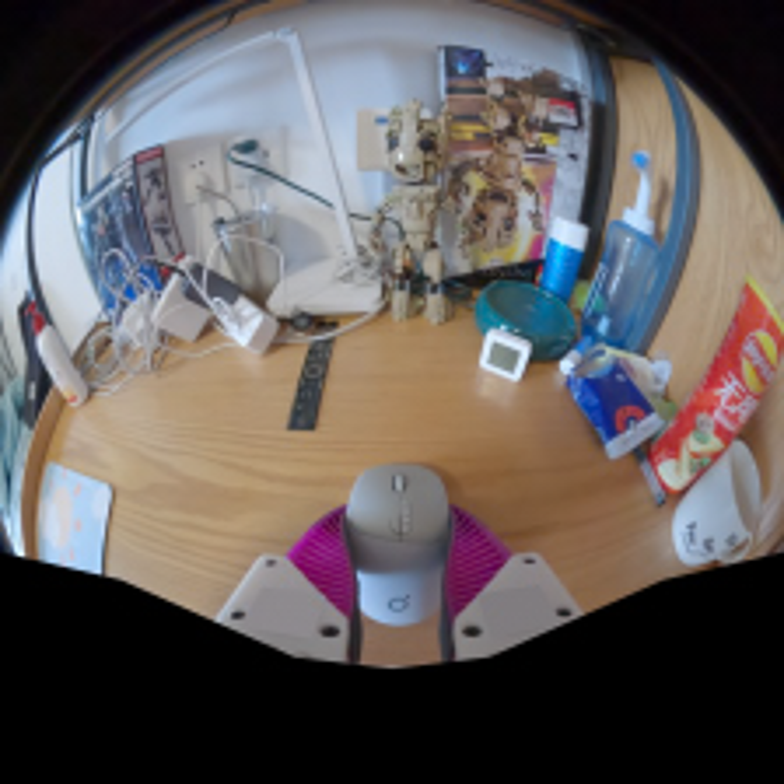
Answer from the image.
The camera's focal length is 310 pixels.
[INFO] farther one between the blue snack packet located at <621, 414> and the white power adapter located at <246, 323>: the white power adapter
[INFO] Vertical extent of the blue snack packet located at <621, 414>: 3.0 cm
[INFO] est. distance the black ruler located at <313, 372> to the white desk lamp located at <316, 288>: 13.1 cm
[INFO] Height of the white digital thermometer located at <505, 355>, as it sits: 4.4 cm
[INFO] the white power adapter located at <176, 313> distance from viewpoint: 29.9 cm
